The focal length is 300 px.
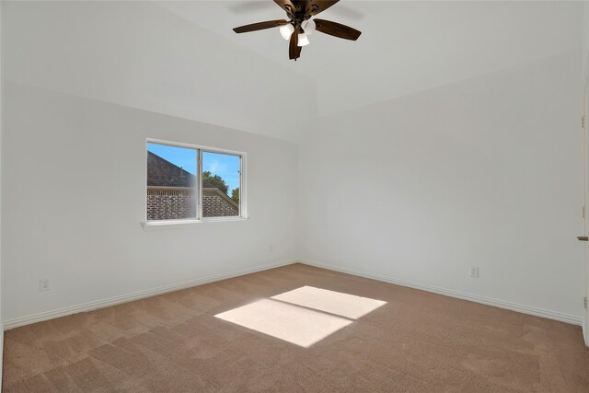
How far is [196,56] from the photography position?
120 inches

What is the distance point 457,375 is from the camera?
2.01 meters

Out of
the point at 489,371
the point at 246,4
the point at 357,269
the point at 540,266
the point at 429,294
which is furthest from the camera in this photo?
the point at 357,269

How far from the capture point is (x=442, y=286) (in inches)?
146

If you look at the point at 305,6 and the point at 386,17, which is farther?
the point at 386,17

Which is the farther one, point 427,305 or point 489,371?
point 427,305

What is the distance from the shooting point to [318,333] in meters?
2.63

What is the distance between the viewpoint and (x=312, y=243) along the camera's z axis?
5.23 metres

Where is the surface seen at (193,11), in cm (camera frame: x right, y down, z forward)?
(-86, -158, 260)

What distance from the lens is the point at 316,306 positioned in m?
3.27

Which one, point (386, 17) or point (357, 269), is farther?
point (357, 269)

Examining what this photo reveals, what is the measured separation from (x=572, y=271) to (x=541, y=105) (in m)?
1.63

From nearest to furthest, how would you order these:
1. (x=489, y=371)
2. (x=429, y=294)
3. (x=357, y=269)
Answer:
(x=489, y=371) < (x=429, y=294) < (x=357, y=269)

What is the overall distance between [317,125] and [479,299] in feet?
10.9

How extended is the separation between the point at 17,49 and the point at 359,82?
3447 millimetres

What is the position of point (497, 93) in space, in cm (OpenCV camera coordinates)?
(218, -111, 326)

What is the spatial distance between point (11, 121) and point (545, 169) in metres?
4.99

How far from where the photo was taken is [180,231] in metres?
3.92

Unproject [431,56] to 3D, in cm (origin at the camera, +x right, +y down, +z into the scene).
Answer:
(149, -152, 331)

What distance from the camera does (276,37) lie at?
3.05m

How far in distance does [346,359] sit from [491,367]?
995 mm

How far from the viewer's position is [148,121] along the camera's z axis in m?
3.59

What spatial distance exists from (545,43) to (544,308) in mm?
2566
